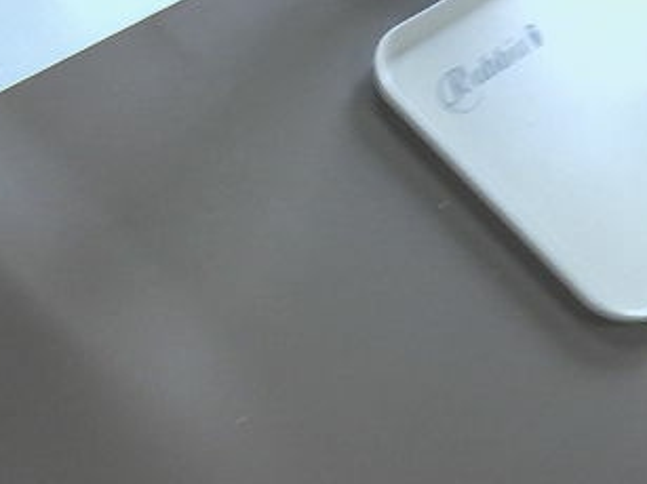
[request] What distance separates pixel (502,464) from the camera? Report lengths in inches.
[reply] Somewhere near 17.5 in.
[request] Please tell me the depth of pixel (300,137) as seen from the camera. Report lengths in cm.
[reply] Its depth is about 52.4 cm.
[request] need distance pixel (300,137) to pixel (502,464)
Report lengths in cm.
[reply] Roughly 20.0 cm in a straight line.
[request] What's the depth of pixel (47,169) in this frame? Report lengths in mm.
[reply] It's 494 mm away.
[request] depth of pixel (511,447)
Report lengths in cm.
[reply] It's about 44.8 cm away.
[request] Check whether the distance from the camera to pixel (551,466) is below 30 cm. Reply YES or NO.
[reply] NO
